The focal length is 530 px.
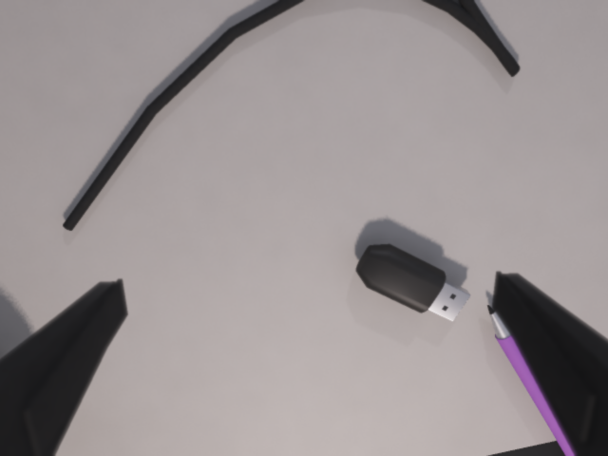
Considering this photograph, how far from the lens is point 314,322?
0.654ft

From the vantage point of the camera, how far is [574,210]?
0.185 meters

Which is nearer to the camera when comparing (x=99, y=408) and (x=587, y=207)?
(x=587, y=207)

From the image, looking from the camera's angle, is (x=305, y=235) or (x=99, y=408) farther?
(x=99, y=408)

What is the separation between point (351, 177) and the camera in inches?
7.10

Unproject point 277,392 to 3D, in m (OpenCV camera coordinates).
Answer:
(-0.010, 0.065, 0.210)

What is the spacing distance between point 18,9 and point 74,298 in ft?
0.318

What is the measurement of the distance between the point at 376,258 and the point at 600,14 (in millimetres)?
105

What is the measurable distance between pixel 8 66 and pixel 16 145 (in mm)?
25

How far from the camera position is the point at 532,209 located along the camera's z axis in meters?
0.185

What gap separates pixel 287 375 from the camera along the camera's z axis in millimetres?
207

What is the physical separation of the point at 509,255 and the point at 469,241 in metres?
0.016

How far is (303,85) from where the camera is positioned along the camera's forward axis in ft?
0.557

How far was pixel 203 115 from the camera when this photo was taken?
173 millimetres

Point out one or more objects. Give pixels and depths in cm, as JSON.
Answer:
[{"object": "pen", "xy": [527, 379], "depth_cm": 20.1}, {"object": "plug", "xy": [410, 281], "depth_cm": 18.3}]

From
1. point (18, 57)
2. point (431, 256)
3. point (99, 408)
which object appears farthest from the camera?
point (99, 408)

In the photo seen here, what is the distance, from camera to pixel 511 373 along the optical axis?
8.20 inches

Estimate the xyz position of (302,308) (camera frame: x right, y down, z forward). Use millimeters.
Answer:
(0, 30, 197)
